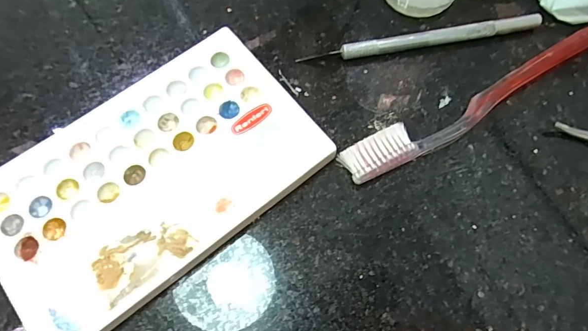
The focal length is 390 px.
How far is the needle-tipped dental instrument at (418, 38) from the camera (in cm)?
22.1
